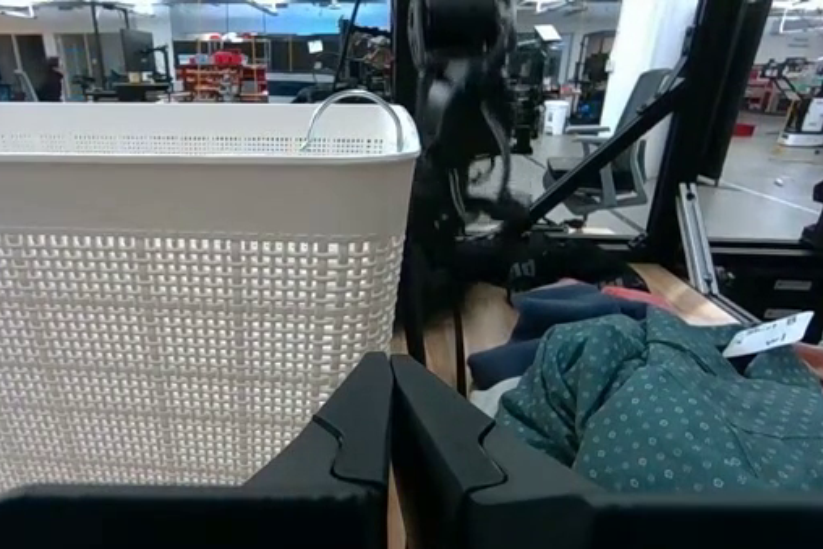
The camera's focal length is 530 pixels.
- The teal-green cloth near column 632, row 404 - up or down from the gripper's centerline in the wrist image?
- Down
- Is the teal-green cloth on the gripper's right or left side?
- Right
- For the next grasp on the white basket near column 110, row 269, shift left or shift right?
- Left
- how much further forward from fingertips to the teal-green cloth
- 0.165 metres
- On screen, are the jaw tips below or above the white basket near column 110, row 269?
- Below
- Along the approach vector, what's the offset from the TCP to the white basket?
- 0.083 metres
